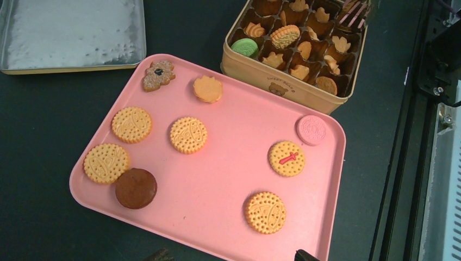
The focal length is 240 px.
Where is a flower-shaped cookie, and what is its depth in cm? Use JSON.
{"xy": [160, 74], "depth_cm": 32.5}
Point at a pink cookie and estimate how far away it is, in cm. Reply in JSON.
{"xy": [311, 130], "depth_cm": 32.9}
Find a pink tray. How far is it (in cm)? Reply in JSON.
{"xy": [209, 179], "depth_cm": 28.9}
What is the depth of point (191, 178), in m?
0.287
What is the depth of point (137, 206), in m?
0.252
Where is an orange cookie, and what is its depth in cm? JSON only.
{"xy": [265, 209], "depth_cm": 27.8}
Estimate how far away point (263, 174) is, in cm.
30.2
